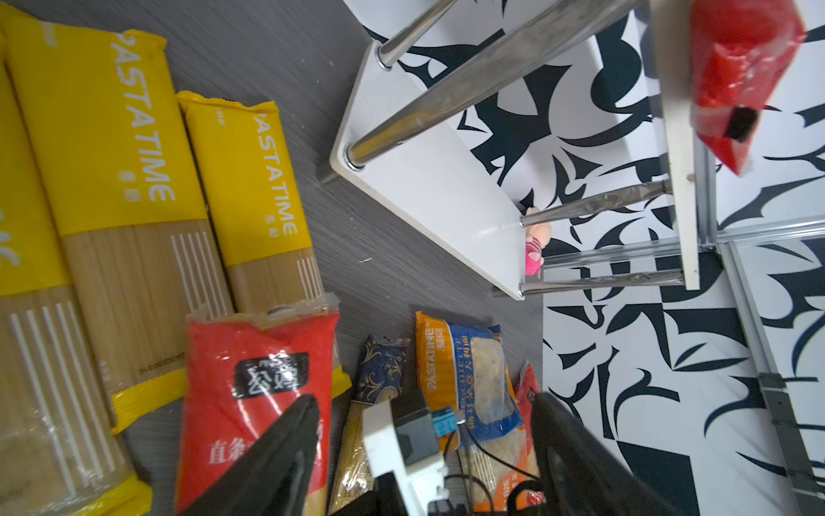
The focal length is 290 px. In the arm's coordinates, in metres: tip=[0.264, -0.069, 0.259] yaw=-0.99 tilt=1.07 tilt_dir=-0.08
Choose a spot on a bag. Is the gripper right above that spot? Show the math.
Bag: at (259, 359)
Spot straight below the gripper: (268, 383)
Error right in the image ≈ -0.007 m
Error up in the image ≈ 0.013 m
Image right, in the arm's axes = (cos(yaw), sin(yaw)) = (cos(-0.99), sin(-0.99)) = (0.549, -0.836)
Image up, in the arm's axes = (-sin(yaw), cos(yaw)) = (0.836, 0.549)
Move = error right × image right + error up × image up = -0.007 × (0.549, -0.836) + 0.013 × (0.836, 0.549) = (0.007, 0.013) m
Target = tip + move = (0.264, -0.069) + (0.007, 0.013) = (0.271, -0.056) m
Distance to move = √(0.007² + 0.013²) = 0.015 m
Lined up (within 0.02 m)? 0.015 < 0.02, so yes
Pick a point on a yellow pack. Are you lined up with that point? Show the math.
Yellow pack: at (93, 81)
Spot straight below the gripper: (268, 383)
Error right in the image ≈ -0.110 m
Error up in the image ≈ 0.190 m
Image right, in the arm's axes = (cos(yaw), sin(yaw)) = (cos(-0.99), sin(-0.99)) = (0.549, -0.836)
Image up, in the arm's axes = (-sin(yaw), cos(yaw)) = (0.836, 0.549)
Move = error right × image right + error up × image up = -0.110 × (0.549, -0.836) + 0.190 × (0.836, 0.549) = (0.098, 0.196) m
Target = tip + move = (0.264, -0.069) + (0.098, 0.196) = (0.362, 0.127) m
Distance to move = √(0.098² + 0.196²) = 0.219 m
Lined up (within 0.02 m)? 0.219 ≥ 0.02, so no
